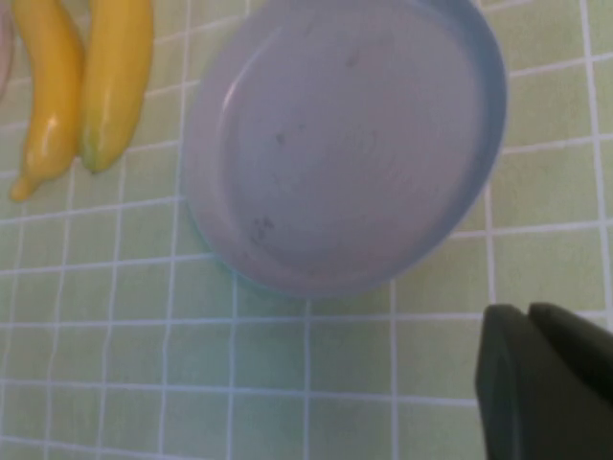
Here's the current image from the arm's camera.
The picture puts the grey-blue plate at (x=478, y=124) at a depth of 0.299 metres.
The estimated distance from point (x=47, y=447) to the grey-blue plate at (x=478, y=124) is 0.354 metres.
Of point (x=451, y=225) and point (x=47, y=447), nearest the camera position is point (x=451, y=225).
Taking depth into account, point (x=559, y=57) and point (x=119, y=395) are 0.328 metres apart.
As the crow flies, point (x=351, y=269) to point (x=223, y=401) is 0.113 metres.
